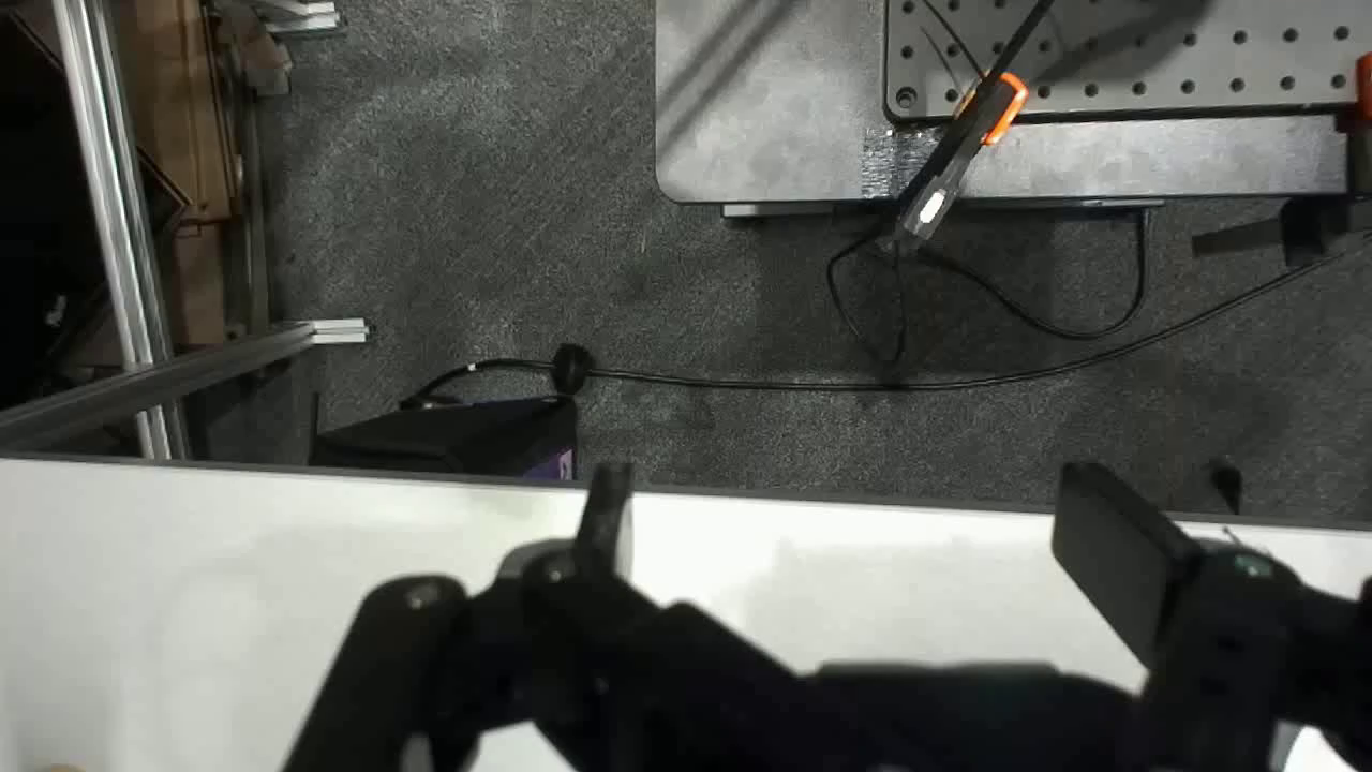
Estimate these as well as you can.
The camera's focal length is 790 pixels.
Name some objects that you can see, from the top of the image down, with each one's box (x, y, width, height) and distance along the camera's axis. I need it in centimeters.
perforated metal plate: [884, 0, 488, 120], 44.8 cm
black orange tool: [890, 0, 164, 254], 44.3 cm
cardboard box: [19, 0, 218, 223], 130.1 cm
cardboard box: [162, 224, 63, 126], 135.0 cm

